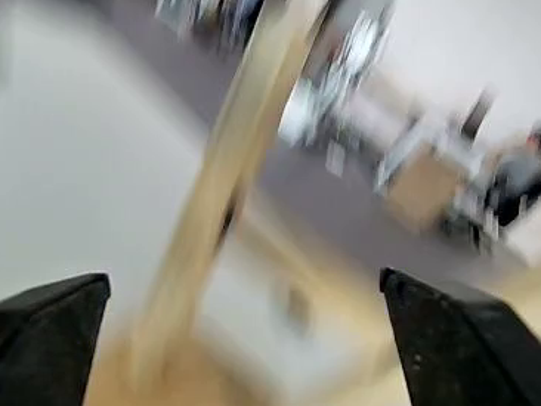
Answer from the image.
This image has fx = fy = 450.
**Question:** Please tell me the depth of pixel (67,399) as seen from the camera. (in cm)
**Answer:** 8 cm

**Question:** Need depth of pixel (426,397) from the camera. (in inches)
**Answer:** 3 in

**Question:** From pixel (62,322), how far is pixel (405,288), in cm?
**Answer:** 7 cm

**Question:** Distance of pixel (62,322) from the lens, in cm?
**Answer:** 8 cm

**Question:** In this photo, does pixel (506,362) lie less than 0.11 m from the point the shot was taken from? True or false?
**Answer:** true

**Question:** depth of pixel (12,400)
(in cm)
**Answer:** 6 cm

